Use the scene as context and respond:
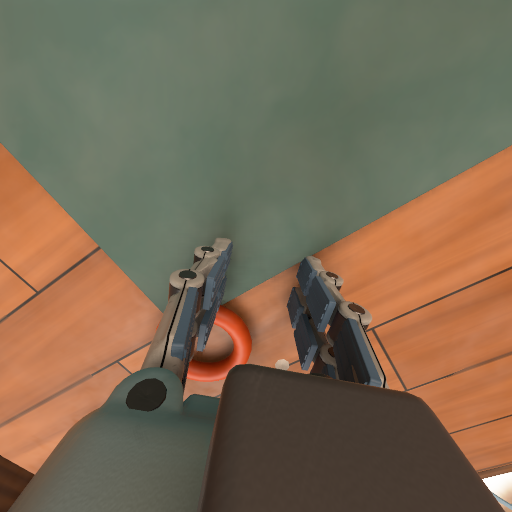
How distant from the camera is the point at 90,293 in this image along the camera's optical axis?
17.7cm

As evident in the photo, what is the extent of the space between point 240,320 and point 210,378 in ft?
0.213

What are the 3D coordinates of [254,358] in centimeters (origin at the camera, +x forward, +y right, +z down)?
(19.9, -0.1, 9.7)

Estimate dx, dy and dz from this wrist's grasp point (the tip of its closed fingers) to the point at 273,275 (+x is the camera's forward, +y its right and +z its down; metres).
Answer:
(0.013, 0.009, -0.007)

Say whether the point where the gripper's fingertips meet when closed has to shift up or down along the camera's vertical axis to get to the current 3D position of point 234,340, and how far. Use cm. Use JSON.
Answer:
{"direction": "down", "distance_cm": 4.7}

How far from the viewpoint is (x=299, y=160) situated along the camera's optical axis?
0.431 ft

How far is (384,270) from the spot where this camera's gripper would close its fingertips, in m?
0.096

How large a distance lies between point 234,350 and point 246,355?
1.1cm

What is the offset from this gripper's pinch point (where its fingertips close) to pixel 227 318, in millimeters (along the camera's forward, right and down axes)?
(18, -27, 27)

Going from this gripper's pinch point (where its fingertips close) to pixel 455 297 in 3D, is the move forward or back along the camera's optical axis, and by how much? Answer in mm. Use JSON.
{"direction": "forward", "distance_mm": 22}

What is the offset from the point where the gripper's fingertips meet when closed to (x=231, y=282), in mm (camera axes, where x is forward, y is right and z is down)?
(16, -23, -1)

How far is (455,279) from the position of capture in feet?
0.538

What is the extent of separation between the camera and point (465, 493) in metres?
0.022

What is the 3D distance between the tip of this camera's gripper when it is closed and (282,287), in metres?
0.028

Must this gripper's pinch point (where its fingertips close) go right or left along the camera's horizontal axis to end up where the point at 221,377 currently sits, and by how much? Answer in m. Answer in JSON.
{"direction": "left", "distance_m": 0.035}

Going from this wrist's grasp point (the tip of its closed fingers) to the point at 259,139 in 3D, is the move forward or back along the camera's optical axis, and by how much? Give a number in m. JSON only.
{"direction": "back", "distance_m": 0.020}

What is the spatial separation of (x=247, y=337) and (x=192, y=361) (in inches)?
2.44

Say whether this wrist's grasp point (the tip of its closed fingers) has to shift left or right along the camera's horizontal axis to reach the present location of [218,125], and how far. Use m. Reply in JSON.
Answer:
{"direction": "left", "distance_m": 0.026}

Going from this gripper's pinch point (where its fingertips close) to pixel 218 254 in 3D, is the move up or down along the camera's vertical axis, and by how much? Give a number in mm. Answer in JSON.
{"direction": "up", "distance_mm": 23}

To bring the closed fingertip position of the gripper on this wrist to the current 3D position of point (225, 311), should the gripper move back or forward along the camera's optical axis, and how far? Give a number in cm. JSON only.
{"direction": "forward", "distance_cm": 2.0}
